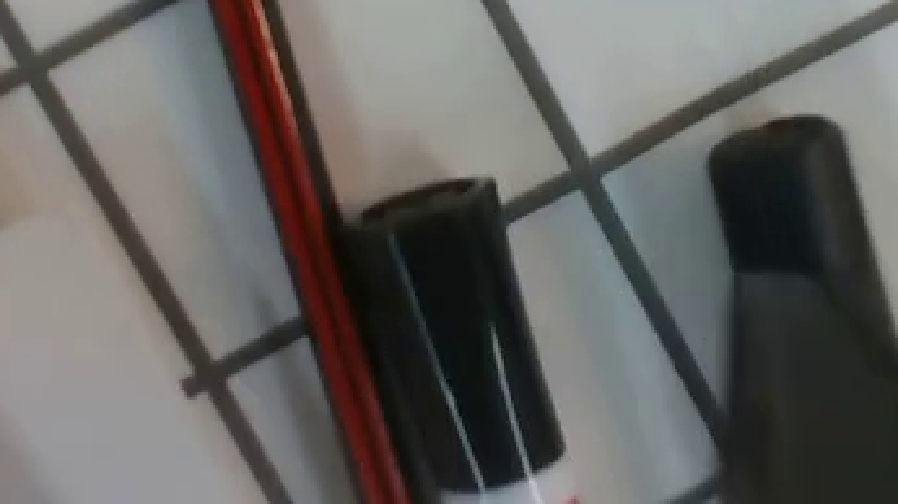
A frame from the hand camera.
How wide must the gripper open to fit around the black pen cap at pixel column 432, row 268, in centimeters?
1.7 cm
